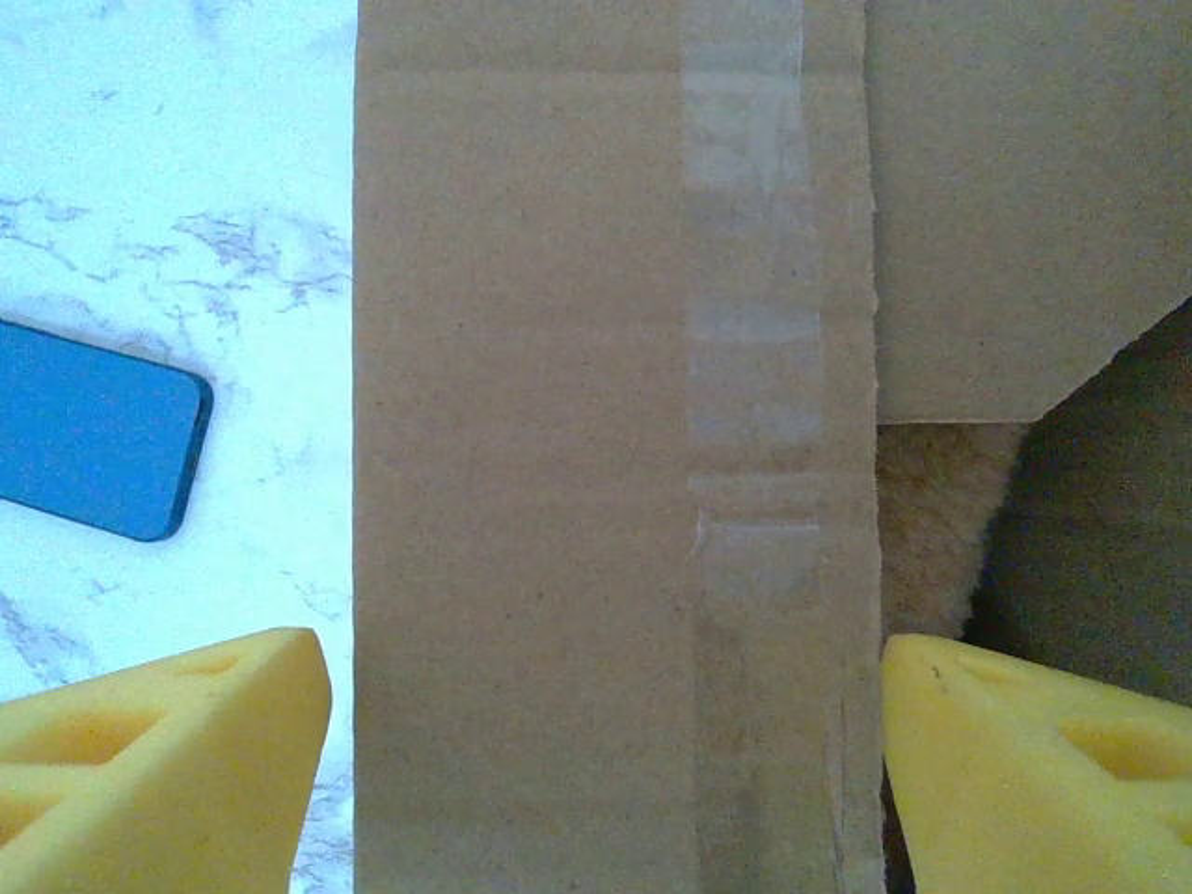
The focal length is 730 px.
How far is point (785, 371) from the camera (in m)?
0.096
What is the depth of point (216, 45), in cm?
30.1
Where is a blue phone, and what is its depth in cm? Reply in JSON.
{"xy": [101, 427], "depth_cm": 29.5}
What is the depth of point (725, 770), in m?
0.093
